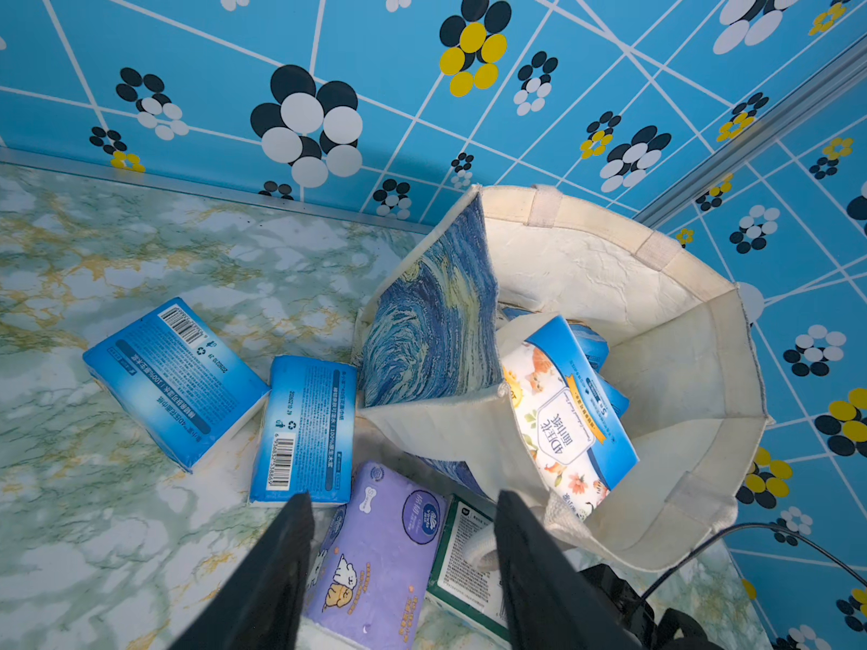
### In the gripper's own coordinates, how far up or down is the lilac pack at (367, 580) from its approach axis (m)?
Down 0.273 m.

### Is the lilac pack at (367, 580) to your left, gripper-wise?
Yes.

### The canvas bag at (573, 260) - right of the hand or not?
Yes.

### After a 0.09 m push forward along its pointing axis, is the end effector still shy of the lilac pack at (367, 580)?
Yes.

